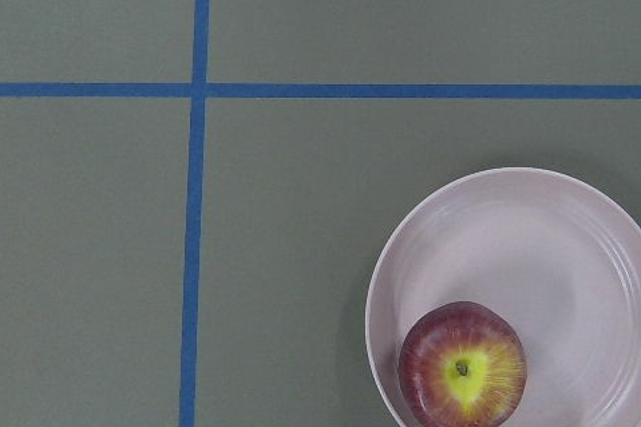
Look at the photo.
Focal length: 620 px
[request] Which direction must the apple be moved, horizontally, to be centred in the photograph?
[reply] Left
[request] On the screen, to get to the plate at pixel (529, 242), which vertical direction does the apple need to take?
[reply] Up
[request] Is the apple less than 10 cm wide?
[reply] Yes
